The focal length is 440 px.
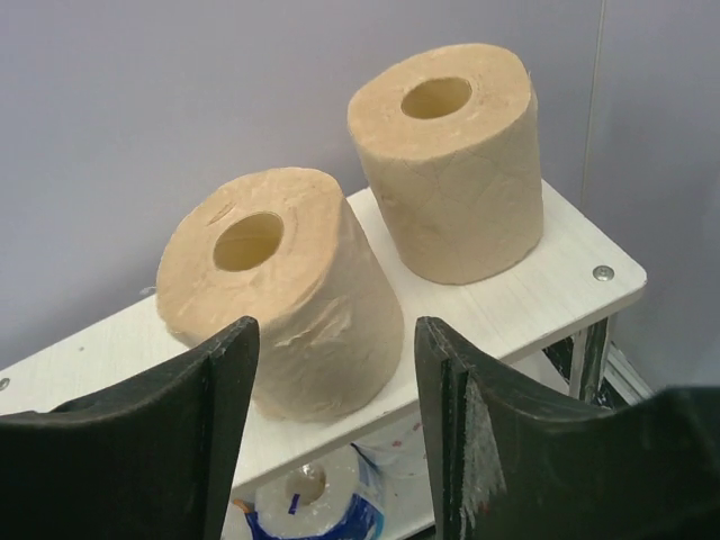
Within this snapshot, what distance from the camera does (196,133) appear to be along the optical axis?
0.347 metres

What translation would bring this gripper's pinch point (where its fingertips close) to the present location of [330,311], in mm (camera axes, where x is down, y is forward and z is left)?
(1, 64, 7)

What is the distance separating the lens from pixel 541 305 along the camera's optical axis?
27.0 cm

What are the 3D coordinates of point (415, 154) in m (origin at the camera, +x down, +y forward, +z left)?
(-0.061, 0.226, -0.028)

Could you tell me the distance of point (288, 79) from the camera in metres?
0.341

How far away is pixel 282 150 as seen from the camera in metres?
0.378

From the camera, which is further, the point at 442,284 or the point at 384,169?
the point at 442,284

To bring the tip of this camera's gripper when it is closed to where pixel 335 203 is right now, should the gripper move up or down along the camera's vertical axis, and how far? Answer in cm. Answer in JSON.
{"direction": "up", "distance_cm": 5.2}

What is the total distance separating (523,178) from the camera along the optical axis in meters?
0.243

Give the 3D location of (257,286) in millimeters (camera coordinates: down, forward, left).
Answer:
(5, 200, 47)

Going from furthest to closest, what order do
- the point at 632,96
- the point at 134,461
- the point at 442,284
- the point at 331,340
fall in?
the point at 632,96 → the point at 442,284 → the point at 331,340 → the point at 134,461

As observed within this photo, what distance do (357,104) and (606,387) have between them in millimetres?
494

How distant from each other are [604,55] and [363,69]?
0.217 m

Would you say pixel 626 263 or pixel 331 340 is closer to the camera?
pixel 331 340

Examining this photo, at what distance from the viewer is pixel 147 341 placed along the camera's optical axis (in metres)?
0.360

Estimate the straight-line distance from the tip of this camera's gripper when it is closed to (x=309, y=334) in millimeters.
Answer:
65

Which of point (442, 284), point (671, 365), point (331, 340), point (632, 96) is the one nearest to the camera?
point (331, 340)

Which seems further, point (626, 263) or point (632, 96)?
point (632, 96)

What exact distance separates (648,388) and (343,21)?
0.548 m

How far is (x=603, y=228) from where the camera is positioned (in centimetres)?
51.0

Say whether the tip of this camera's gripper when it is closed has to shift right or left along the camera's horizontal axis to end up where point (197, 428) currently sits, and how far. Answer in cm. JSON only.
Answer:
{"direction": "left", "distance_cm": 2.4}

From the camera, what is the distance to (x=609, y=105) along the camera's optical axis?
0.410m

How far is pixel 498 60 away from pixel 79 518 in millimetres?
269

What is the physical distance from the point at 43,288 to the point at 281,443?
27.1cm

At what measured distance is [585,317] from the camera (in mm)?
259

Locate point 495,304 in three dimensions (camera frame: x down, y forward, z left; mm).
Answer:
(19, 281, -86)

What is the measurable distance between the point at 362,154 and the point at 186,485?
0.668 ft
